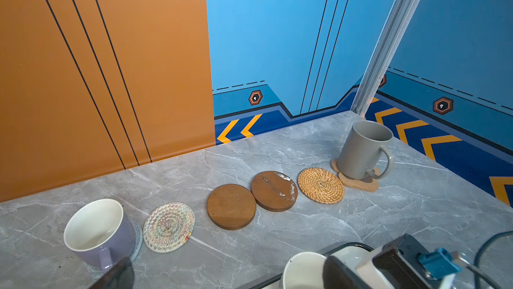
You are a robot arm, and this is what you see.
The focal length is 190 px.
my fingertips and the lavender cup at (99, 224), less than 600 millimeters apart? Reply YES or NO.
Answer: YES
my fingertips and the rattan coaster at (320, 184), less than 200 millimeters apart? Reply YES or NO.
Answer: NO
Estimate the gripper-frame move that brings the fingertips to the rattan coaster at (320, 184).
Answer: right: 229 millimeters / down: 185 millimeters / forward: 336 millimeters
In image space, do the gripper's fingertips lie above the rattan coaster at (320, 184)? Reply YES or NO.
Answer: NO
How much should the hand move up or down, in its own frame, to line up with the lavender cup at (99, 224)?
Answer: down: 181 millimeters
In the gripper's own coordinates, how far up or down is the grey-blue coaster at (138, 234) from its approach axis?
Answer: down: 218 millimeters
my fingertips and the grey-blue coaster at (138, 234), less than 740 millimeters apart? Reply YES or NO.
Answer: YES
